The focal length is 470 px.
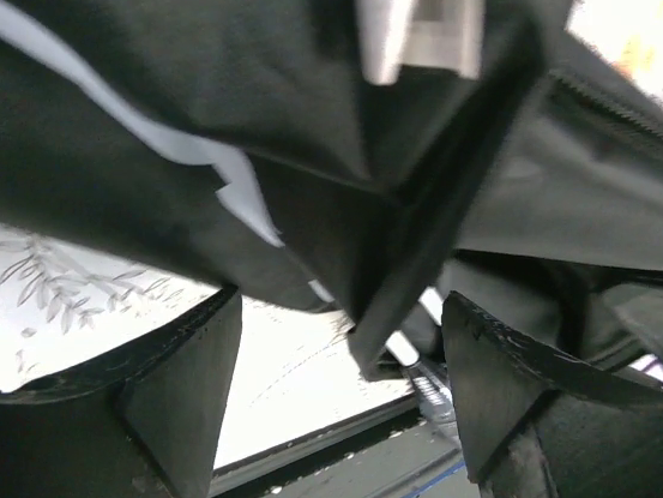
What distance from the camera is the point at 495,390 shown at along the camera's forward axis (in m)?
0.094

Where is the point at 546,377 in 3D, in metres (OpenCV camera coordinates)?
(0.037, 0.022, 0.080)

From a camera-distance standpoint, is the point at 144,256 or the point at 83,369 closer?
the point at 83,369

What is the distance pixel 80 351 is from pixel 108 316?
0.013 m

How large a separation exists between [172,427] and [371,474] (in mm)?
222

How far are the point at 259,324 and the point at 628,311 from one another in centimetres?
13.7

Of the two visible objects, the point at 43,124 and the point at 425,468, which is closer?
the point at 43,124

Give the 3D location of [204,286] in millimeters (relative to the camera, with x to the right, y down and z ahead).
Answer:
(-46, 13, 169)

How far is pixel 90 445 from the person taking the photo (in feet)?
0.208

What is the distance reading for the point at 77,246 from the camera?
5.48 inches

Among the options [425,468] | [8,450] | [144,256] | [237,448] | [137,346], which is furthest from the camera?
[425,468]

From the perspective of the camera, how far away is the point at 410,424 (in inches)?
11.73

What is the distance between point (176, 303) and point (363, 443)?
15.8 cm

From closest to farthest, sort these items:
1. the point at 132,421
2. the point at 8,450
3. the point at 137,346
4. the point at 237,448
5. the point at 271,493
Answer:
1. the point at 8,450
2. the point at 132,421
3. the point at 137,346
4. the point at 237,448
5. the point at 271,493

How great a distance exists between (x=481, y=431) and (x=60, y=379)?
0.085m

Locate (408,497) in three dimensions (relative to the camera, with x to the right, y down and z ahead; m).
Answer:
(0.053, 0.171, 0.321)

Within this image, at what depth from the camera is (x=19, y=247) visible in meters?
0.129

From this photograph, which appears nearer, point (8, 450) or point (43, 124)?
point (8, 450)

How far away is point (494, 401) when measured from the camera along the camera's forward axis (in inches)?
3.73

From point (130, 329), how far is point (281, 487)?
12.7cm

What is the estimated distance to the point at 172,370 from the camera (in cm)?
9.2

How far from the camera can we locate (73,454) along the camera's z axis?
0.060 m

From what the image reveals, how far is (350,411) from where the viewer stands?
0.826ft
